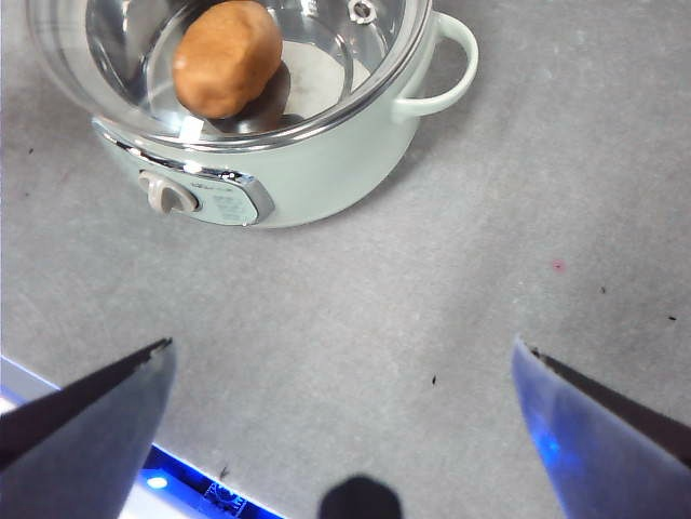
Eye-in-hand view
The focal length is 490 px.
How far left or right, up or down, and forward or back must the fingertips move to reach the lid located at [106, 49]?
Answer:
Left by 169 millimeters; up by 85 millimeters; forward by 249 millimeters
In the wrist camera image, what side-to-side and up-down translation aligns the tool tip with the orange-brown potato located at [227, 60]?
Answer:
Left by 82 millimeters; up by 77 millimeters
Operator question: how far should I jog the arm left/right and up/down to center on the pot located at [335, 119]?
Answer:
Left by 10 millimeters; up by 46 millimeters
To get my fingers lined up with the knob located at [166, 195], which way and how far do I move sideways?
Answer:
Left by 118 millimeters
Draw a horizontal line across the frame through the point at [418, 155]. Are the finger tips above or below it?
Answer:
Below
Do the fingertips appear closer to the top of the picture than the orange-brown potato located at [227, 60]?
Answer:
Nope
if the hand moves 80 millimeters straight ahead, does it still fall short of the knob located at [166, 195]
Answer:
Yep
